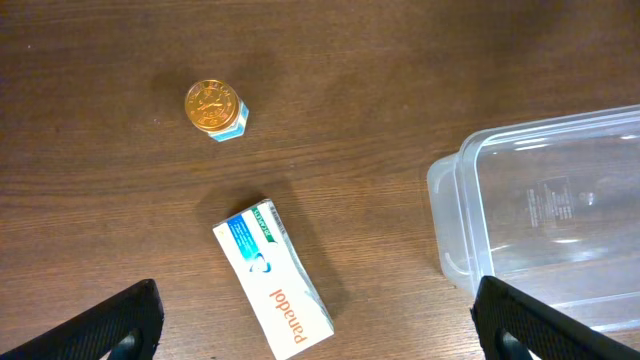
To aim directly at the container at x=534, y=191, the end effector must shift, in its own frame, down.
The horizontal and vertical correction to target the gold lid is 81 mm to the left and 17 mm up.
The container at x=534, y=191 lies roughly 284 mm from the fingertips.
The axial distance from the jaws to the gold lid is 172 mm.
